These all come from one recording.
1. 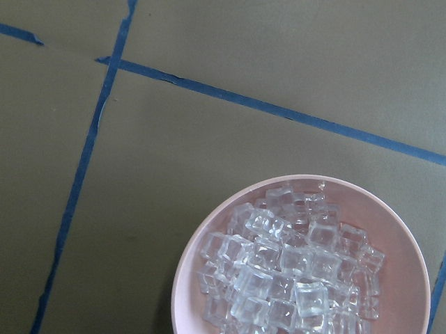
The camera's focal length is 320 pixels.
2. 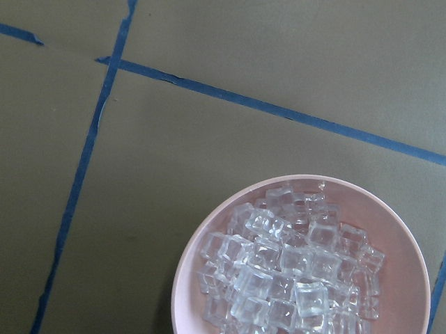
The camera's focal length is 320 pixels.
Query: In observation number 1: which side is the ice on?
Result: right
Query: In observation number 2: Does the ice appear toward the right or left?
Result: right
